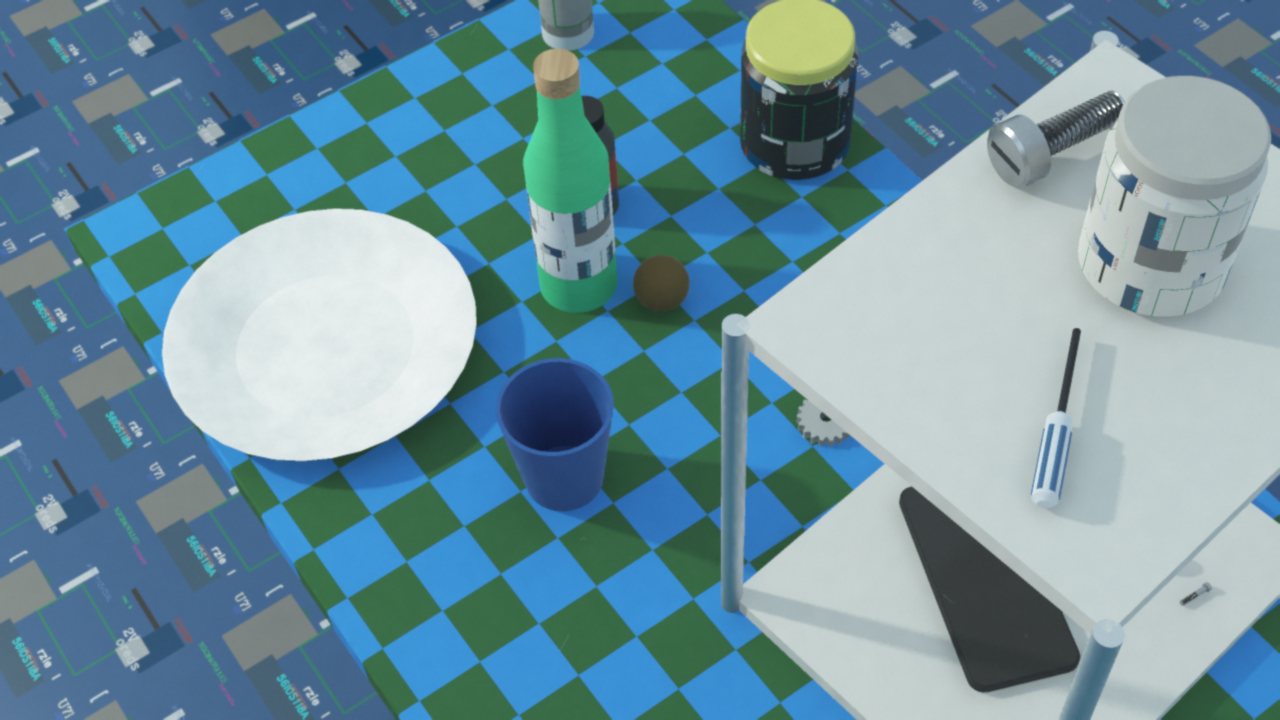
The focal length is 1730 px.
Operator: How far would I have to move to get from the cup at (557, 423) to the surface at (190, 380) in a straight line? A rough figure will do. Spell it out.
Robot: One foot.
Operator: Does the surface at (190, 380) sit beyond the 3 feet mark from the camera?
Robot: Yes.
Operator: Judging from the image, how far is the surface at (194, 698) from the phone at (987, 605)? A rough figure will do. Spell it out.
Robot: Three feet.
Operator: camera to the cup at (557, 423) distance pls
A rough figure will do. Spell it out.
Robot: Four feet.
Operator: Depth reading at the surface at (1105, 300)? A rough figure will do. Spell it out.
Robot: Three feet.
Operator: Compute the depth of the phone at (987, 605) in camera coordinates. A rough figure will do. Spell it out.
Robot: Four feet.
Operator: Hey, which is nearer the camera, the surface at (153, 371) or the surface at (424, 390)?
Robot: The surface at (424, 390).
